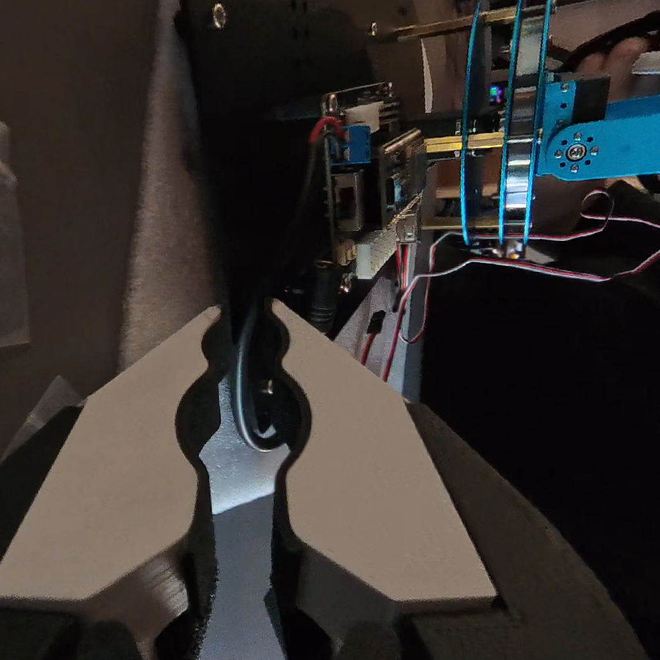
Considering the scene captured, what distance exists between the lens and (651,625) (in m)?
0.401

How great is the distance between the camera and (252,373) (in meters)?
0.159

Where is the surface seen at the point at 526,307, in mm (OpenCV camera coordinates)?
(174, -19, 518)

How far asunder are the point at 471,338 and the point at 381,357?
0.212 metres

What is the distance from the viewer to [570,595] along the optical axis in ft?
0.223

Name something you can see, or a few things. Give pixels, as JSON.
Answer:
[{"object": "black cable", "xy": [247, 414]}]

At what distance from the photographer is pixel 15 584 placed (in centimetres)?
5.9

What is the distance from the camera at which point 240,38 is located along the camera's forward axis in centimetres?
13.7

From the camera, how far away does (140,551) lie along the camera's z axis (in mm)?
65

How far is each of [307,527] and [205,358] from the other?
1.81 inches

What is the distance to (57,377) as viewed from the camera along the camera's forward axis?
0.098m

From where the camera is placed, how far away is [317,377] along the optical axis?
10.3 centimetres

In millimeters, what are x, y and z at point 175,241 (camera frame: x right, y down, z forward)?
(-41, -23, 130)
